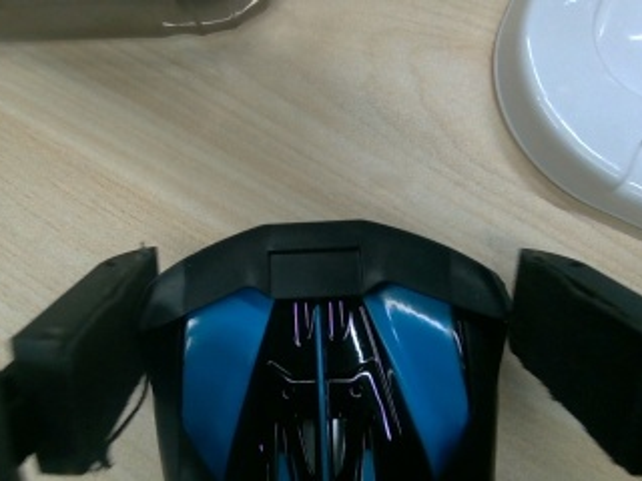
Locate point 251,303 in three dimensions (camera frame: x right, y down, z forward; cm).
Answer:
(-1.1, 1.0, 7.1)

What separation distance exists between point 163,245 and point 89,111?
4.6cm

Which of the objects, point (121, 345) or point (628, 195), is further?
point (628, 195)

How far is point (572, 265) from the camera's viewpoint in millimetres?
82

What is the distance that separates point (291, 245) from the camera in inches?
2.86

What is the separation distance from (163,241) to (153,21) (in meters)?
0.065

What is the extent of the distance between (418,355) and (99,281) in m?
0.055

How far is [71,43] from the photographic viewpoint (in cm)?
12.4

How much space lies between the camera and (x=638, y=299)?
0.070 m

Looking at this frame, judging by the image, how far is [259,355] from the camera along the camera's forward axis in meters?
0.070

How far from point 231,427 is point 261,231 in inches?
1.27

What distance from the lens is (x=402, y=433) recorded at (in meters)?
0.070

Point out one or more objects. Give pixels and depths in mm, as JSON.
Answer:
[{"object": "blue-and-black toy car", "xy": [322, 377], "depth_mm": 70}]

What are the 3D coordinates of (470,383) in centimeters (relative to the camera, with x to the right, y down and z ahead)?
(2.4, 2.3, 7.1)

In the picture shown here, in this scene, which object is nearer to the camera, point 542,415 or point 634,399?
point 634,399

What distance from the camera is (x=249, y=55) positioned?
12.3cm

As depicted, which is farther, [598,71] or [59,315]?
[598,71]

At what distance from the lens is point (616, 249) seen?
114 millimetres
